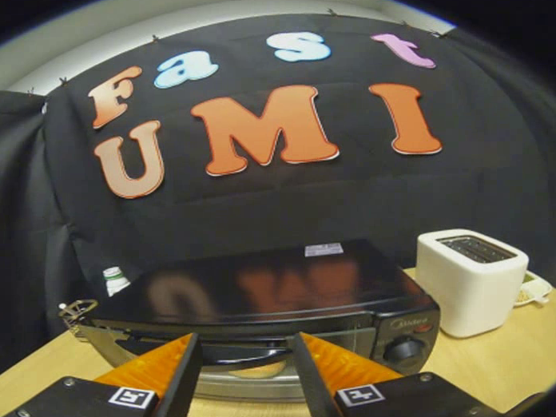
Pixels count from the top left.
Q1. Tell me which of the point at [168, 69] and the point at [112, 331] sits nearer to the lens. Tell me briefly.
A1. It looks like the point at [112, 331] is nearer.

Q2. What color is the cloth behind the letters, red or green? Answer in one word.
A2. Black

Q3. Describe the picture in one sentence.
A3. A gripper with orange fingers faces a black toaster oven on a wooden table, with a white toaster to the right and colorful letters on a black cloth behind.

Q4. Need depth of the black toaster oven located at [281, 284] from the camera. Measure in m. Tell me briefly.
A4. Roughly 0.255 m from the viewpoint.

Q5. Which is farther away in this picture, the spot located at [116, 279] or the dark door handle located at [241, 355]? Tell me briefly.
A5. The more distant is the spot located at [116, 279].

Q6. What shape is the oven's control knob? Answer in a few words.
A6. Round.

